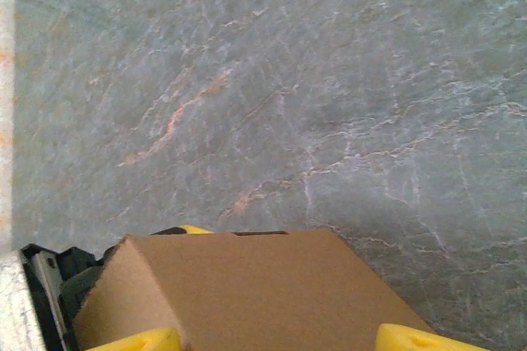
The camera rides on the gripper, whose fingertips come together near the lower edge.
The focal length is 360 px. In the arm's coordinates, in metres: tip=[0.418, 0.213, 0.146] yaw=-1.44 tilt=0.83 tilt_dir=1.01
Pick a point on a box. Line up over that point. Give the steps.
Box: at (277, 312)
Spot straight below the gripper: (428, 279)
Error right in the image ≈ -0.027 m
Error up in the image ≈ -0.005 m
Image right, in the arm's axes = (cos(yaw), sin(yaw)) = (cos(-1.44), sin(-1.44)) = (0.130, -0.991)
Image up, in the arm's axes = (-sin(yaw), cos(yaw)) = (0.991, 0.130)
Move = error right * image right + error up * image up = -0.027 * (0.130, -0.991) + (-0.005) * (0.991, 0.130) = (-0.008, 0.026) m
New position = tip + move = (0.418, 0.213) + (-0.008, 0.026) = (0.410, 0.239) m
Length of the move = sqrt((-0.008)^2 + 0.026^2) = 0.027 m
Lined up before the move (within 0.02 m)? 0.027 >= 0.02, so no
